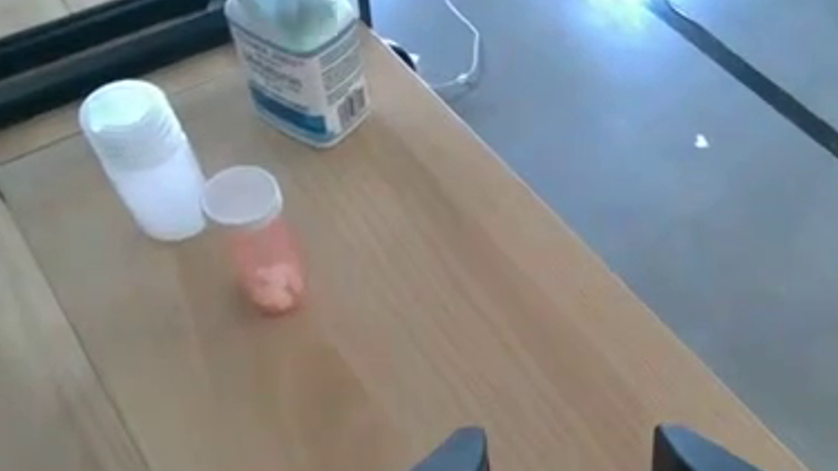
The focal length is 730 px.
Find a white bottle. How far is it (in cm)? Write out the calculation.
Pixel: (141, 157)
Edges: (109, 83), (186, 236)
Apparent size = √((186 − 109)² + (236 − 83)²) = 171 px
Actual size ≈ 6.6 cm
Distance from the camera = focal length × actual size / apparent size = 730 × 6.6 / 171 = 28.2 cm
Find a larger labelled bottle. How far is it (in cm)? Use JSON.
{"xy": [296, 39], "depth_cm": 29.6}
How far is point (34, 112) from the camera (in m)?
0.546
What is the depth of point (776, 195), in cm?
170.4
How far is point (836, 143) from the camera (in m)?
1.805
